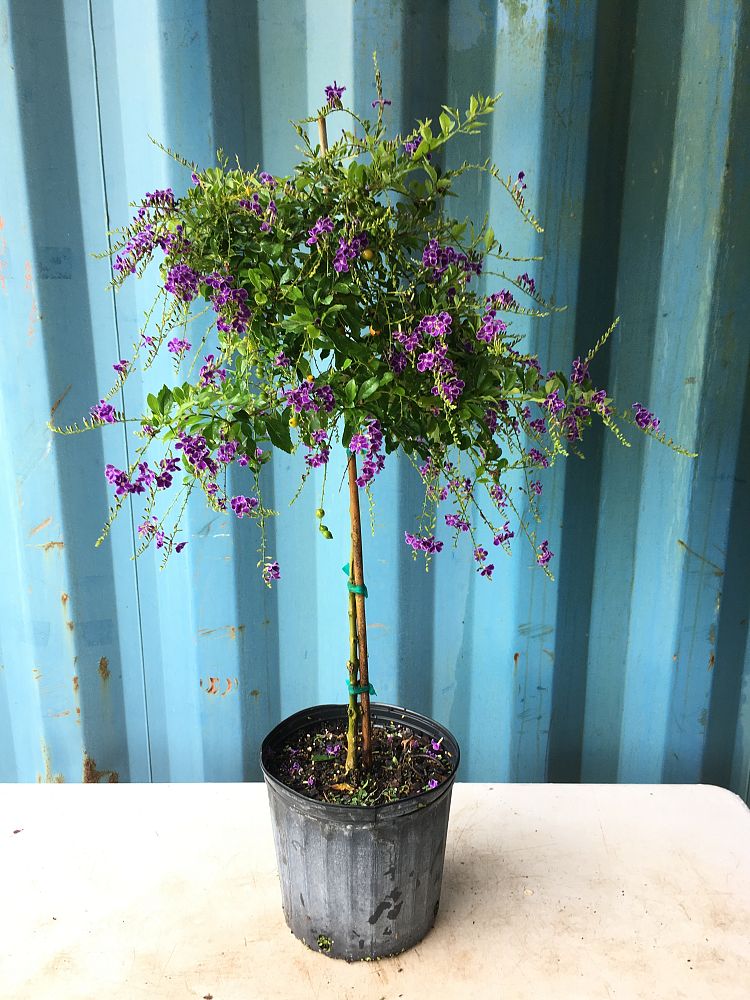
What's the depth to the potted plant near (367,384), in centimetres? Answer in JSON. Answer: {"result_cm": 115.9}
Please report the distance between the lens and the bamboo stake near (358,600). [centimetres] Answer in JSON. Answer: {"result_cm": 134.7}
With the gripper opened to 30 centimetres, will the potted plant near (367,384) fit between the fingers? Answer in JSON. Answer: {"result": false}
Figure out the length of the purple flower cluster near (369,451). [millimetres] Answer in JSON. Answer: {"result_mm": 74}
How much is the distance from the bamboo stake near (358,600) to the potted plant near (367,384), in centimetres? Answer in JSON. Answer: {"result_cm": 31.3}
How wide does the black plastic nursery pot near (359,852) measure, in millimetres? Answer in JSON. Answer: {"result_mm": 201}
